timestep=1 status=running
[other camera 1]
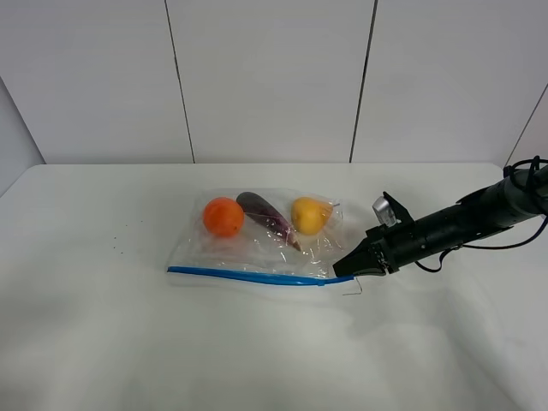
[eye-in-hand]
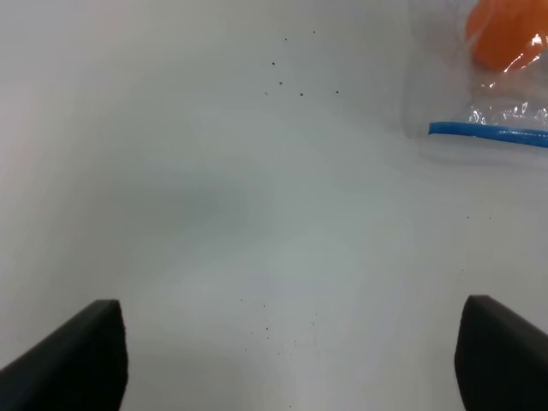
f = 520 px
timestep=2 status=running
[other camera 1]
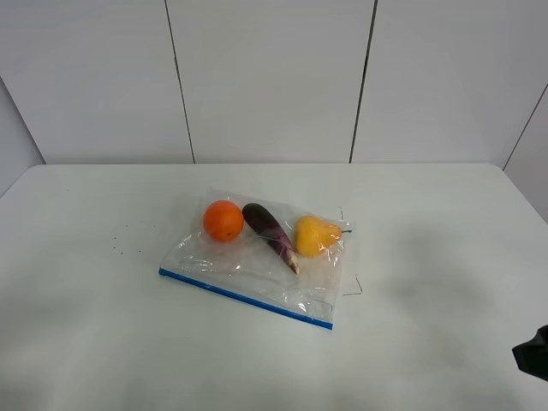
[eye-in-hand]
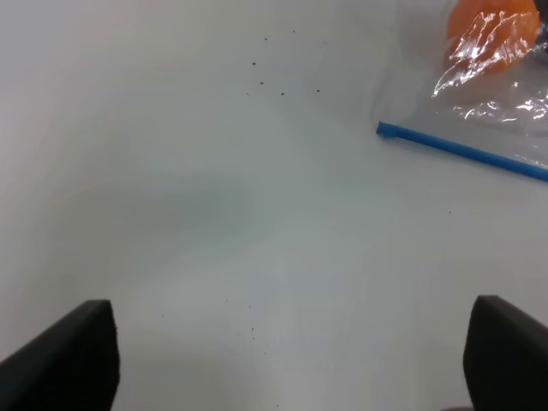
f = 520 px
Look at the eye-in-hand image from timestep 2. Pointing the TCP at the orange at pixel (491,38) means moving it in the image up.
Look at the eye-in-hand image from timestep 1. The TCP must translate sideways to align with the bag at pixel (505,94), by 8.4in right.
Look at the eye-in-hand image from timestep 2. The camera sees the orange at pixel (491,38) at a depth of 19.0in.
